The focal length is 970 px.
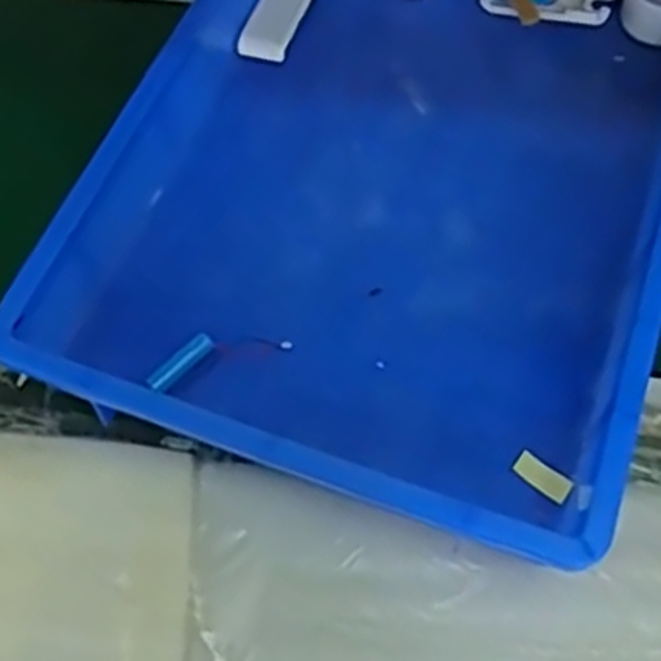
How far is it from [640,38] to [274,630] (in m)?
0.510

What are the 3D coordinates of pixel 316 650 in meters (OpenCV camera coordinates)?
(-0.008, 0.174, 0.543)

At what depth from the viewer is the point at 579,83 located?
0.728 meters

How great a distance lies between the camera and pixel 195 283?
648 mm

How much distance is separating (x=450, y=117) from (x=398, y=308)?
17.3 cm

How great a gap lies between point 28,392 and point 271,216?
20.0 cm

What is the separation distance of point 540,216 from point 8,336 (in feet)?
1.185

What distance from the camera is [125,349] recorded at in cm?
62.0

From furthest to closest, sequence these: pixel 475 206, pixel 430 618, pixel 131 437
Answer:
1. pixel 475 206
2. pixel 131 437
3. pixel 430 618

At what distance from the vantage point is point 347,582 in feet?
1.822

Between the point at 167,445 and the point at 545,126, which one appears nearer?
the point at 167,445

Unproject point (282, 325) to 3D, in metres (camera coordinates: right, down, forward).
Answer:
(-0.032, -0.003, 0.643)

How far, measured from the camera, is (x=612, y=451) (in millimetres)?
525

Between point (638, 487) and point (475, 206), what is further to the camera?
point (475, 206)

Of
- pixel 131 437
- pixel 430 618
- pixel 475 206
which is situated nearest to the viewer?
pixel 430 618

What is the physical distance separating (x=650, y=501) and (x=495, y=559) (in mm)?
101

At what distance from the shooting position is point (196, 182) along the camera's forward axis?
2.255 feet

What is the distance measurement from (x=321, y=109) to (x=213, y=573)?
1.145 feet

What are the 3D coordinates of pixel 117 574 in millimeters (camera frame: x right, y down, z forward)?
(-121, 138, 559)

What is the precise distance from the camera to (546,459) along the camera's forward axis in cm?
59.2

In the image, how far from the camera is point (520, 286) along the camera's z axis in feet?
2.126

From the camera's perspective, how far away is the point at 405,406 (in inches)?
24.44

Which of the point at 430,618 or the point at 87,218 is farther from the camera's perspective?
the point at 87,218
